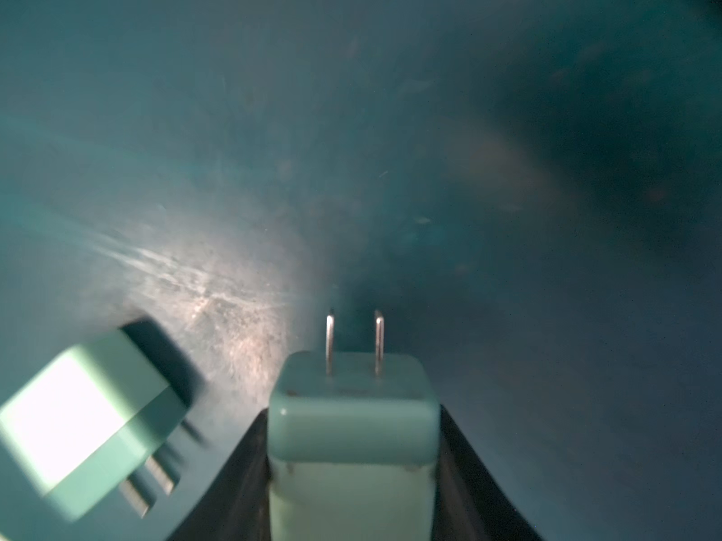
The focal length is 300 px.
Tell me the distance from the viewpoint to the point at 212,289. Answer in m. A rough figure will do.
0.12 metres
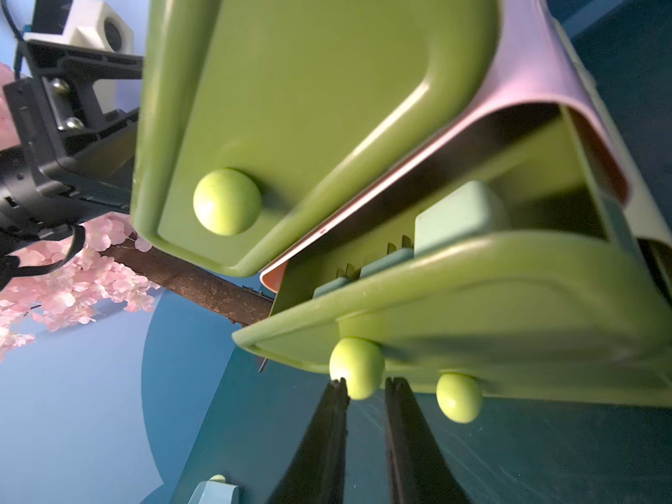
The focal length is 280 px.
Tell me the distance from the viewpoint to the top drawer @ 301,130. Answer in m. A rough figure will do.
0.08 metres
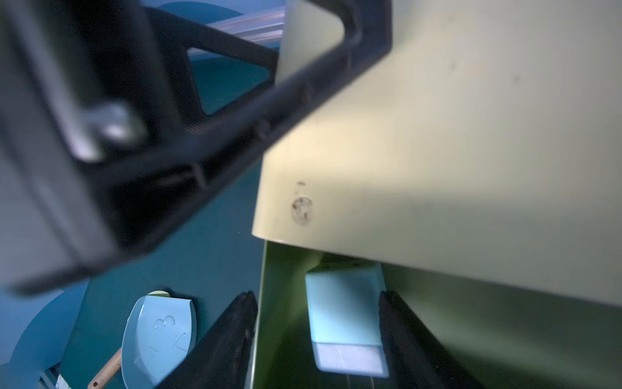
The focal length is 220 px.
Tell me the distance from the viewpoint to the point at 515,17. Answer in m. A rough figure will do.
0.07 metres
